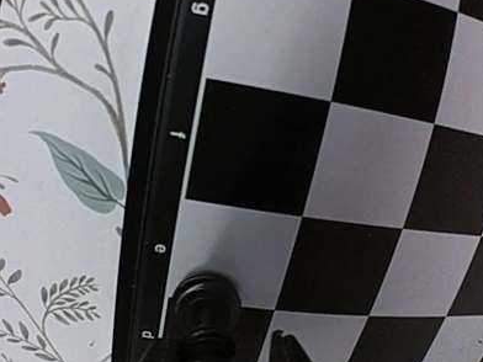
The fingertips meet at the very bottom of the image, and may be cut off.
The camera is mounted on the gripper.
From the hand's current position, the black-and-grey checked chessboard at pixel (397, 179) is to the right.
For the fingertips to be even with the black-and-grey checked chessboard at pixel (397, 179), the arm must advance 3.1 centimeters.
